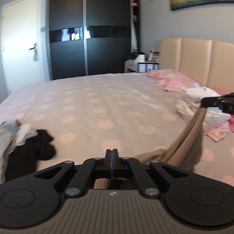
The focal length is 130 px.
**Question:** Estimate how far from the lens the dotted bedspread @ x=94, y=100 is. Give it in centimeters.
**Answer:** 85.9 cm

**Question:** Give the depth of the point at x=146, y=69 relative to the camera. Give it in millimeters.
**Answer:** 1883 mm

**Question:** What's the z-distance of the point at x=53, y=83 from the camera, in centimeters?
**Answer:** 132.5 cm

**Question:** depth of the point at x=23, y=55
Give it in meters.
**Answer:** 1.854 m

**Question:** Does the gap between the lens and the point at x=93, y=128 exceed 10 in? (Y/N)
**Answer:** Y

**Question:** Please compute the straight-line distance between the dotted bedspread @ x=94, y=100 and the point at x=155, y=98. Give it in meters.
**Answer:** 0.411 m

